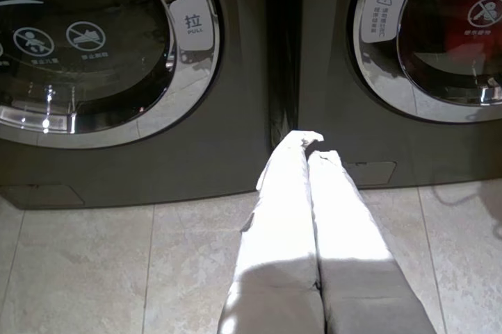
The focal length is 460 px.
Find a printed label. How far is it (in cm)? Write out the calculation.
Position in the image: (383, 3)
Edge pixels: (362, 10), (398, 19)
Span in pixels = √((398 - 362)² + (19 - 10)²) = 37 px
True span ≈ 5.6 cm
Depth = focal length · true span / span in pixels = 460 · 5.6 / 37 = 69.6 cm
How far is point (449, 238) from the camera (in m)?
1.11
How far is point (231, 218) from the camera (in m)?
1.16
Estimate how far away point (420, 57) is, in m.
0.74
